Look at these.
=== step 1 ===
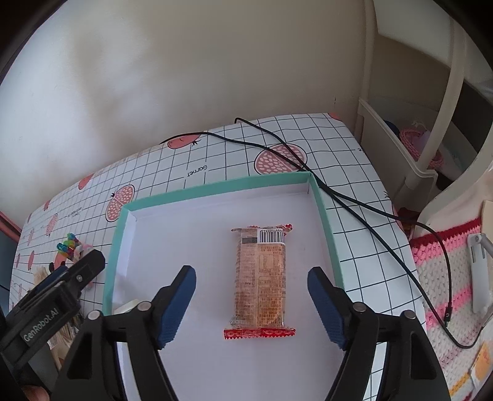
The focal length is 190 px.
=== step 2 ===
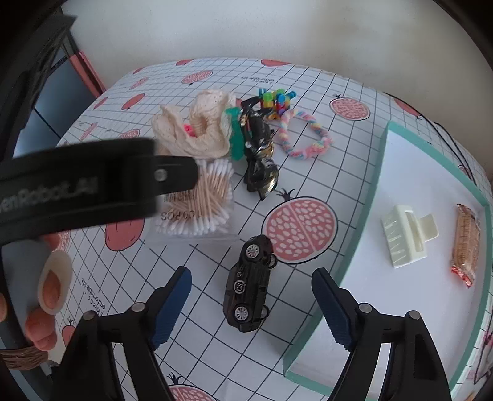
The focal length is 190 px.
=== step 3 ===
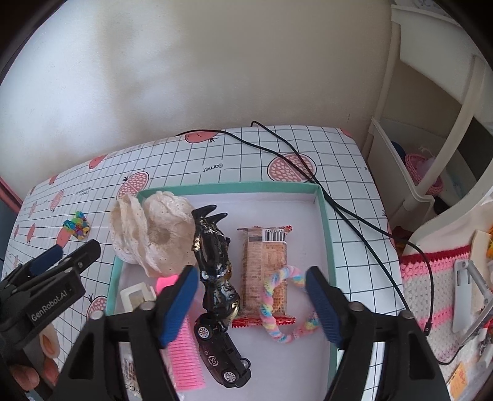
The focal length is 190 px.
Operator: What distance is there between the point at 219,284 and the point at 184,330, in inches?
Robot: 2.0 inches
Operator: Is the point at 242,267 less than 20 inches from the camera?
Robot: yes
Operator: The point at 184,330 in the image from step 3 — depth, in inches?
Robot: 5.1 inches
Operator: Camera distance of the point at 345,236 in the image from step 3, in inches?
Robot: 7.8 inches
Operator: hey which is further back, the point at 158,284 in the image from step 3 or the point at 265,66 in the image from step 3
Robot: the point at 265,66 in the image from step 3
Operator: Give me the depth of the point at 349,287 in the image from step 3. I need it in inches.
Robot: 6.7 inches
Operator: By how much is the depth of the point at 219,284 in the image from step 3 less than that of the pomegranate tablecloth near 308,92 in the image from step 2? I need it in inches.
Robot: 3.9 inches
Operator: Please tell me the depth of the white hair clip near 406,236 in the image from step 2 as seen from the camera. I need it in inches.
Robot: 4.5 inches
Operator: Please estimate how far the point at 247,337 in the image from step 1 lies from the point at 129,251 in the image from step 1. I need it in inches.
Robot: 6.9 inches
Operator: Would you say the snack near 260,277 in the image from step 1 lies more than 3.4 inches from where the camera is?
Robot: yes
